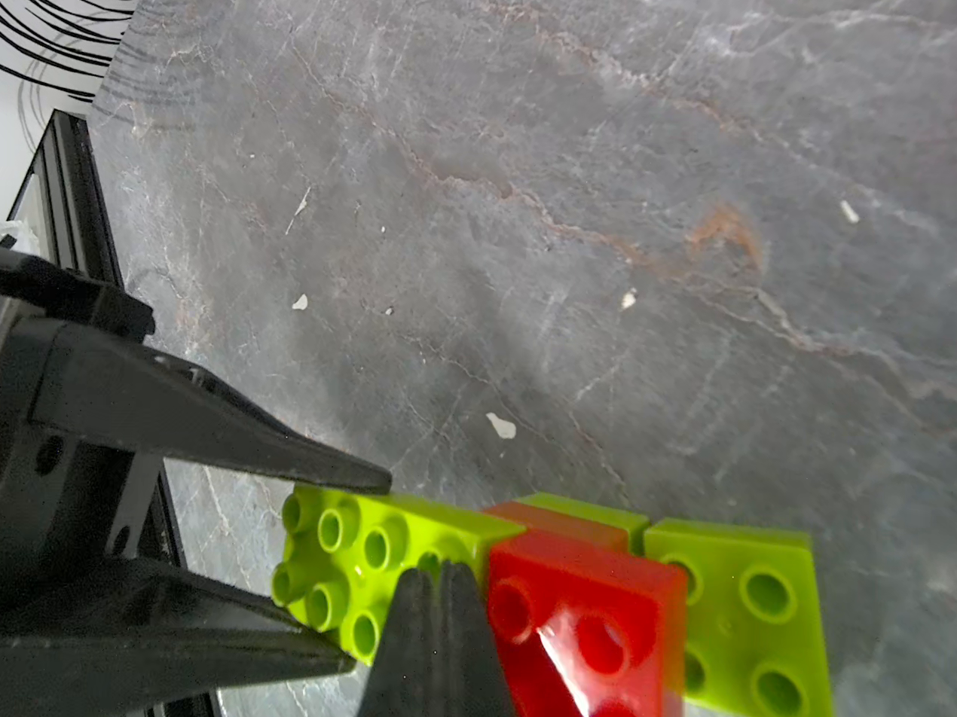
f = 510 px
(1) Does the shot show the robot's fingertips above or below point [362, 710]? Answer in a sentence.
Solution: The robot's fingertips appear above point [362, 710] in the shot.
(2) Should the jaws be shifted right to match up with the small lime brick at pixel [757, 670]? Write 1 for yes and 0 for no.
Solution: 1
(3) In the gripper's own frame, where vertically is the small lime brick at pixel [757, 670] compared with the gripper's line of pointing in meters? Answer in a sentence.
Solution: Moving 0.014m down aligns it.
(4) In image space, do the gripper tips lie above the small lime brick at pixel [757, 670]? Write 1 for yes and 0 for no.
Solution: 1.
